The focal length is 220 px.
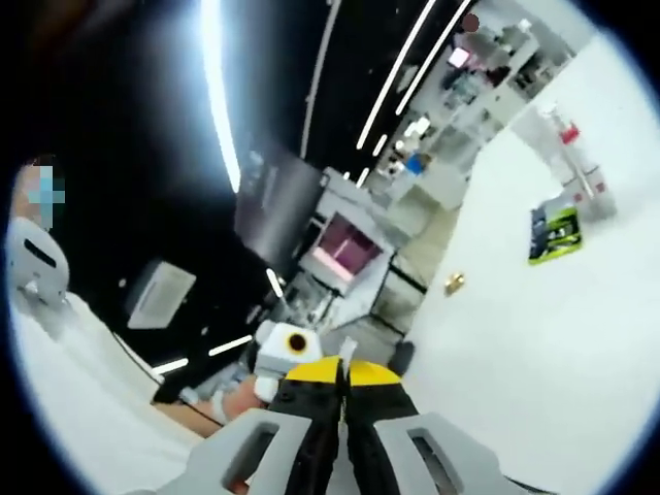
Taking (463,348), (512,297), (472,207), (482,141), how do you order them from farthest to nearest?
(482,141) > (472,207) > (463,348) > (512,297)

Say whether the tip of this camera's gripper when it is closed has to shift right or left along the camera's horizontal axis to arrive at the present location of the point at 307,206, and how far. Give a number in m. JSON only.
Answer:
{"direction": "left", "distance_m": 0.126}

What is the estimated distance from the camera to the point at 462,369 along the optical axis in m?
0.287

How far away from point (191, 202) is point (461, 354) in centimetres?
271.1

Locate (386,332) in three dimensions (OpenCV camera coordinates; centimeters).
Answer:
(37.5, 65.6, 182.6)

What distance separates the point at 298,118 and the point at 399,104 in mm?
3384

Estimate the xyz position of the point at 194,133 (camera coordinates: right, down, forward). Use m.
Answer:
(-1.424, -1.189, 1.471)

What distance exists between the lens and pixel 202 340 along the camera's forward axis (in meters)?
3.761

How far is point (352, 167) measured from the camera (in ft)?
17.271

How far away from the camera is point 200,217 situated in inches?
90.23

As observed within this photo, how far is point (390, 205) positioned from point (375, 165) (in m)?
2.202

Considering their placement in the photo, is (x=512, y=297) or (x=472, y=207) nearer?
(x=512, y=297)

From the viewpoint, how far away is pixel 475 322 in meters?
0.334

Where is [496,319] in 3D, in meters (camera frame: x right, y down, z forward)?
(0.253, 0.101, 0.288)

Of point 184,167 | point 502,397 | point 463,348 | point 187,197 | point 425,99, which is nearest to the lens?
point 502,397

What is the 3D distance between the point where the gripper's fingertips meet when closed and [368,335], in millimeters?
1779

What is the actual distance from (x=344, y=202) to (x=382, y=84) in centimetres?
476.1

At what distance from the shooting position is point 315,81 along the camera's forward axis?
7.198ft

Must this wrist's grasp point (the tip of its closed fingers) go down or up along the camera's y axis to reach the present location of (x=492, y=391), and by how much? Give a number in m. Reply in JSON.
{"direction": "down", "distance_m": 0.124}

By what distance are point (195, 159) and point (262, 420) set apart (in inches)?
97.32

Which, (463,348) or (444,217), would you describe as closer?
(463,348)

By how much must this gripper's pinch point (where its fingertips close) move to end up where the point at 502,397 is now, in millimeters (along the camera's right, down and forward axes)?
(191, 122, 52)

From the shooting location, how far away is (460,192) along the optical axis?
2388 mm

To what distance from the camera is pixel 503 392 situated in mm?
184

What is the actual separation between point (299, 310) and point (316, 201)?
4.859 meters

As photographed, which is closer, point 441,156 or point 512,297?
point 512,297

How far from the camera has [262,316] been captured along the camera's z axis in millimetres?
5341
